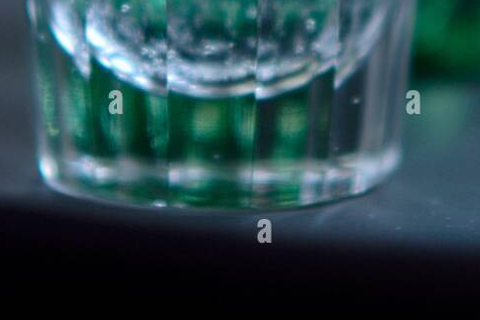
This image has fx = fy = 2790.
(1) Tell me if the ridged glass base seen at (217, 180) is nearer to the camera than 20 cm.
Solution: No
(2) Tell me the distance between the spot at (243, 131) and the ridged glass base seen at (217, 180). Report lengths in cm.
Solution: Just about 0.8 cm.
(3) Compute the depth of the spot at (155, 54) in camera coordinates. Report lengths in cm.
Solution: Somewhere near 39.0 cm.
